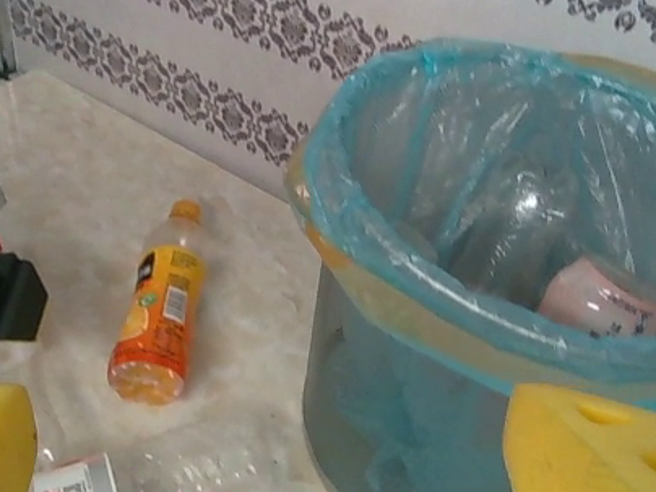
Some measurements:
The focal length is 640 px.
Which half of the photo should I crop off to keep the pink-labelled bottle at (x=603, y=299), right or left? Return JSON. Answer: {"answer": "left"}
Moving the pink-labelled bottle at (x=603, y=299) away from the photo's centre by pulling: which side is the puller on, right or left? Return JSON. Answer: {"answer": "right"}
